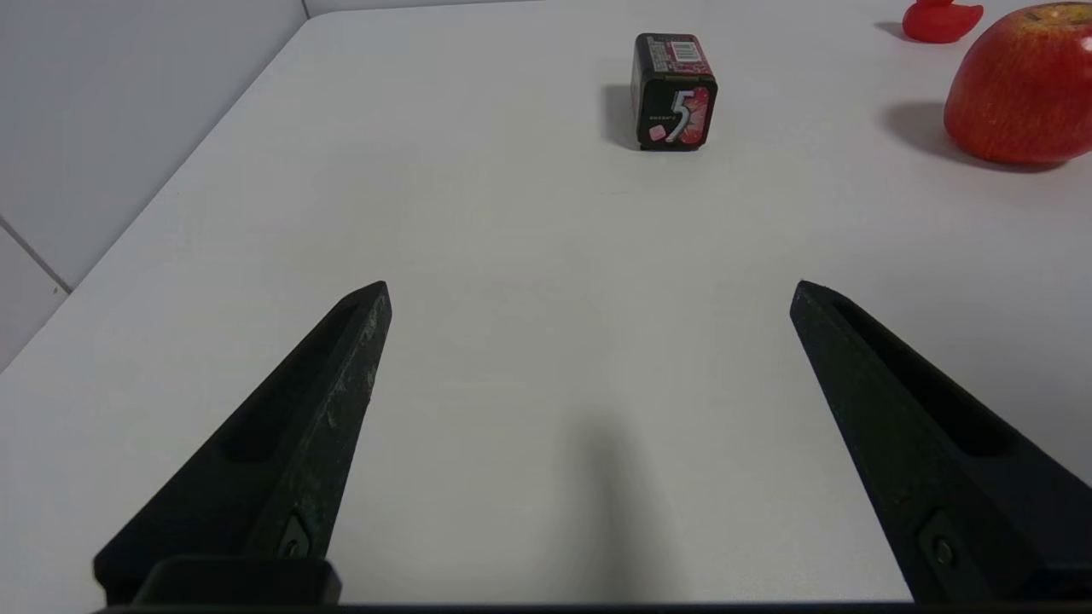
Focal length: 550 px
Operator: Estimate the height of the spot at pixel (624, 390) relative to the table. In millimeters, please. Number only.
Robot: 0
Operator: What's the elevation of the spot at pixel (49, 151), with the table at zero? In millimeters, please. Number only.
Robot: 50
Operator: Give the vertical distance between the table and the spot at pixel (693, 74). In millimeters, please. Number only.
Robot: 44
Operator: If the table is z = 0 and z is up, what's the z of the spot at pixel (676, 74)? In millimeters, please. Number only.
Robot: 45
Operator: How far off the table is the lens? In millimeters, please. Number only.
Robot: 179
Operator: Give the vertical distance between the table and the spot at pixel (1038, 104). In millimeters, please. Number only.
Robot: 37
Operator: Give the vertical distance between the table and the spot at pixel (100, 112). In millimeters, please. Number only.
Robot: 49
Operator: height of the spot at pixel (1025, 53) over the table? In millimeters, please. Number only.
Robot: 56
